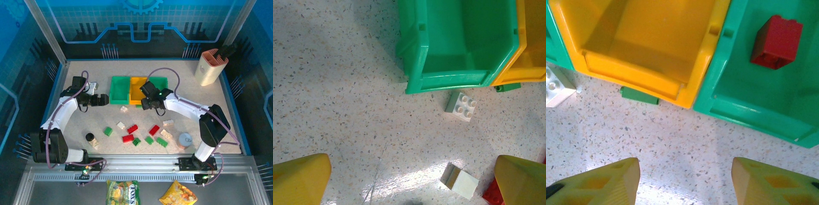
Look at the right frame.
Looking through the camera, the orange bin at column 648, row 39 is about 0.191 metres away.
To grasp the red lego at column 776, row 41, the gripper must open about 0.044 metres.
